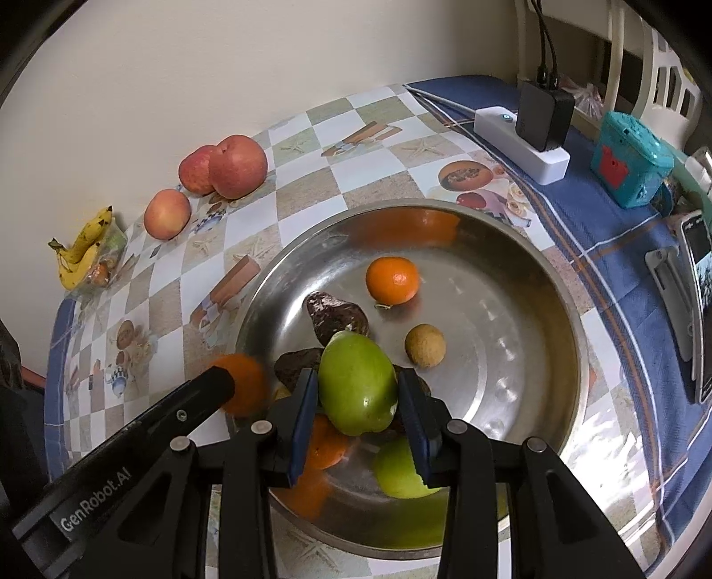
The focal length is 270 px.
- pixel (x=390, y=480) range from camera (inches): 4.6
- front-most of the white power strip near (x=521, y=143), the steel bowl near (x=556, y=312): steel bowl
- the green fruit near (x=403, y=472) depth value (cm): 11.6
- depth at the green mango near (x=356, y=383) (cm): 11.4
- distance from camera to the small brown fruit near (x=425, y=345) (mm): 157
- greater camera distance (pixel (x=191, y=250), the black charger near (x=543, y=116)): pixel (x=191, y=250)
